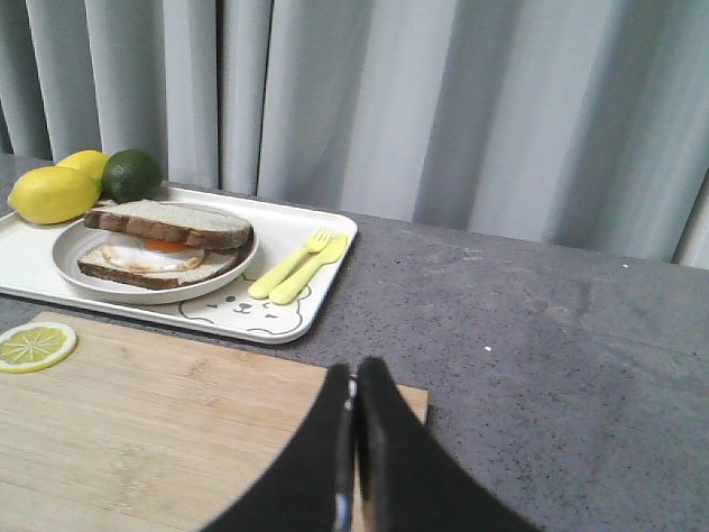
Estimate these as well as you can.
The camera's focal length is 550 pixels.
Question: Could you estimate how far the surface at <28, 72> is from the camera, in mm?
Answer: 784

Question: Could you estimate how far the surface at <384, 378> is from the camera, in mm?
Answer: 104

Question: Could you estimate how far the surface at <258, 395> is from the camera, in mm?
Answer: 401

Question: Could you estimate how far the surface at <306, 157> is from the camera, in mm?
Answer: 756

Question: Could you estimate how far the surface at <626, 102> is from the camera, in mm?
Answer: 653

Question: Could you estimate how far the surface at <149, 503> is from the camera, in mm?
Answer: 319

